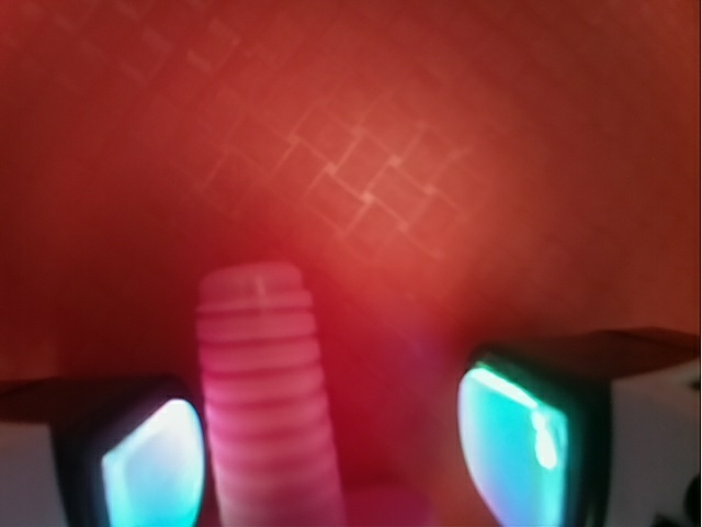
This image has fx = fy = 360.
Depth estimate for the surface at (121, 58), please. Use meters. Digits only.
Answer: 0.070
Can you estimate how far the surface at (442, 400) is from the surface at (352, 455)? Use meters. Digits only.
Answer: 0.025
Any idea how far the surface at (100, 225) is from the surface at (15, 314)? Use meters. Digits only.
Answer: 0.029
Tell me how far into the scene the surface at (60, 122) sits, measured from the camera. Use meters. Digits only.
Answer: 0.071
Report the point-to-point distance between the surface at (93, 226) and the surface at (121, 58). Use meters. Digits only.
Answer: 0.035
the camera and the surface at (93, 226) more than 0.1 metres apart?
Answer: no
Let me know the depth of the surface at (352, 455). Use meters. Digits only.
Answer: 0.084
